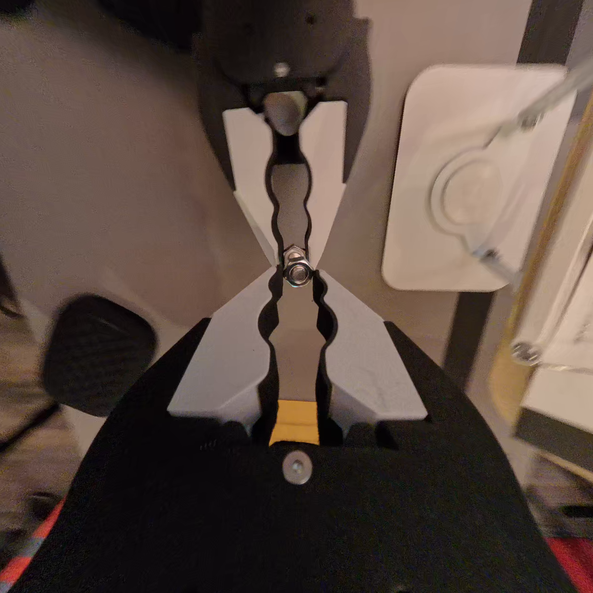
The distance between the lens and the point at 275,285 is 12.2 centimetres.
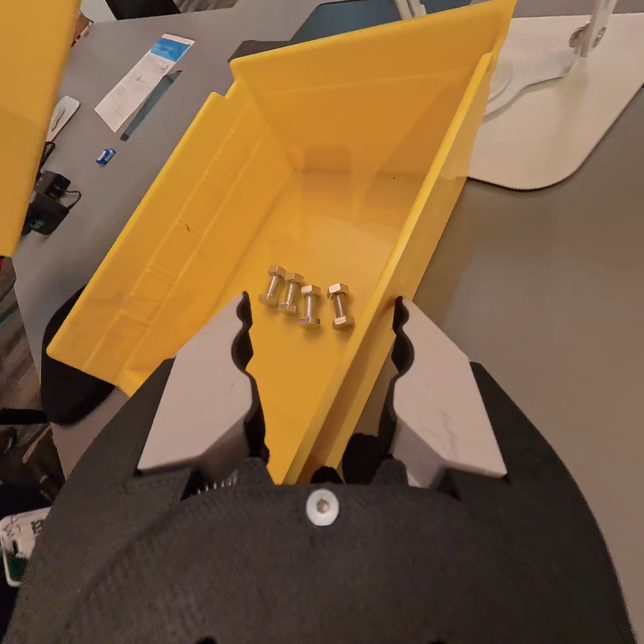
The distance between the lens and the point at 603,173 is 18.3 centimetres.
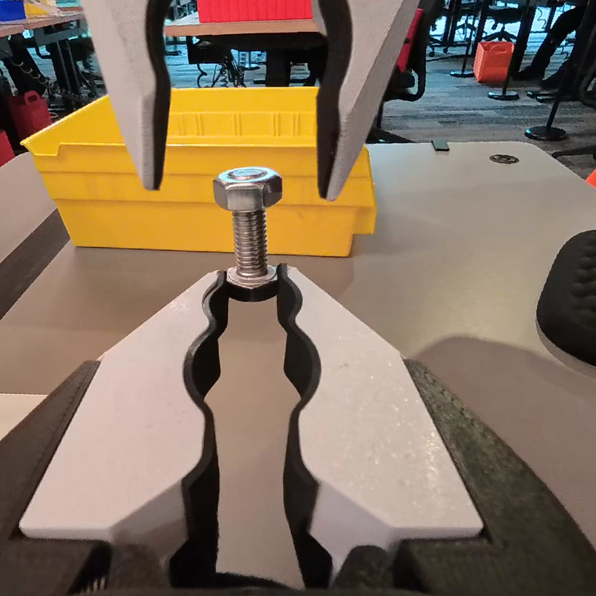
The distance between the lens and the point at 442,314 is 34.4 centimetres.
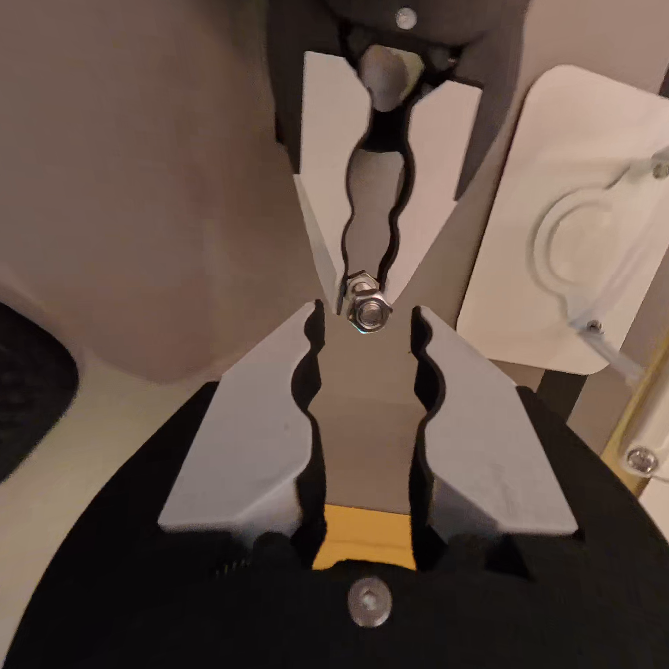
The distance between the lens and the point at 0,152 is 26.9 centimetres.
